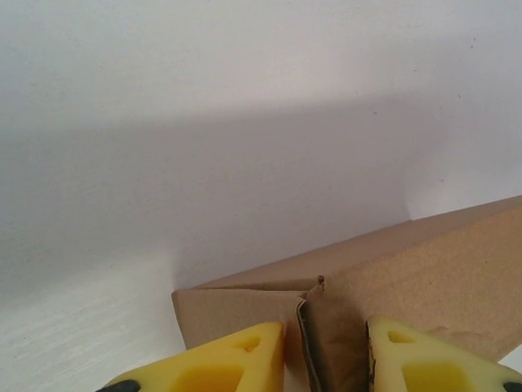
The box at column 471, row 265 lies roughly 2.3 inches from the fingertips.
